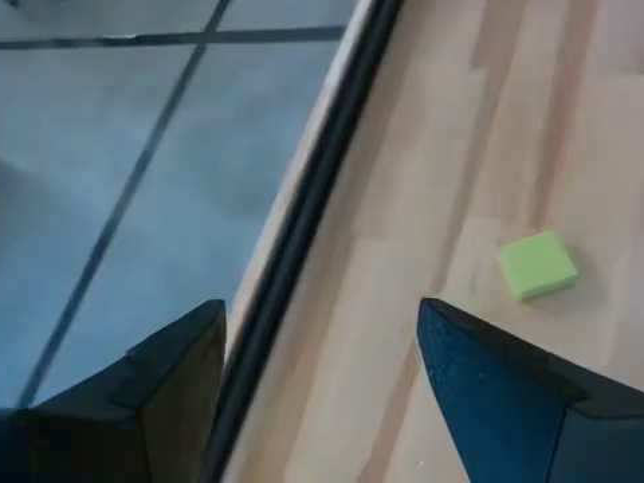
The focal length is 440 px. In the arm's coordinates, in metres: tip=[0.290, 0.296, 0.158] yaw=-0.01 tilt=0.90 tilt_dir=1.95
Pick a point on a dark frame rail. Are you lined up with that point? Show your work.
Dark frame rail: pixel (313, 228)
Going straight down, the gripper lands at: (437, 399)
Error right in the picture ≈ -0.071 m
Error up in the picture ≈ 0.123 m
Picture right, in the arm's axes = (cos(yaw), sin(yaw)) = (cos(-0.01), sin(-0.01)) = (1.000, -0.010)
Picture up, in the arm's axes = (-sin(yaw), cos(yaw)) = (0.010, 1.000)
Move = error right · picture right + error up · picture up = -0.071 · (1.000, -0.010) + 0.123 · (0.010, 1.000) = (-0.070, 0.124) m
New position = tip + move = (0.290, 0.296) + (-0.070, 0.124) = (0.220, 0.420) m
Length of the move = √((-0.070)² + 0.124²) = 0.142 m
Lined up (within 0.02 m)? 0.142 ≥ 0.02, so no
